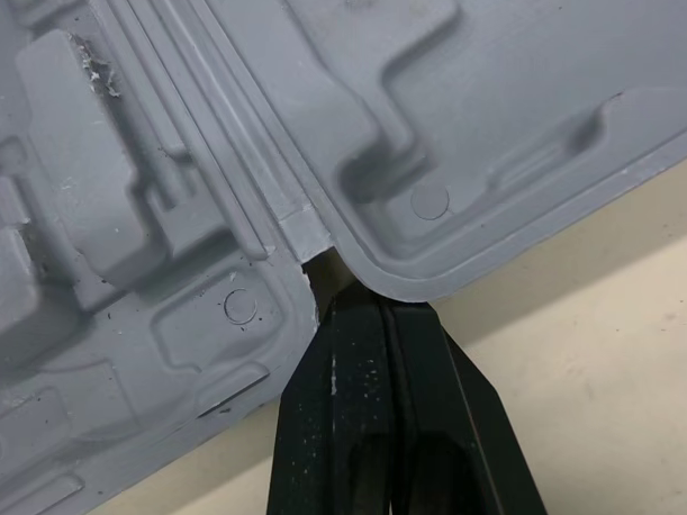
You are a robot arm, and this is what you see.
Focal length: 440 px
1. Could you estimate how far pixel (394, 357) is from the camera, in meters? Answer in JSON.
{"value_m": 0.071}
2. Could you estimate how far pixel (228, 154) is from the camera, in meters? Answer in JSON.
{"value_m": 0.089}
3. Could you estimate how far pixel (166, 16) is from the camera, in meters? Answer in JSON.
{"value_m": 0.100}
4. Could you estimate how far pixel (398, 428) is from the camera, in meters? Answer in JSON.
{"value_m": 0.061}
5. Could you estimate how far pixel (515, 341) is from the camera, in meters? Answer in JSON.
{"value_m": 0.097}
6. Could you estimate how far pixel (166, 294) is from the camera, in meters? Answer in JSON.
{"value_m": 0.100}
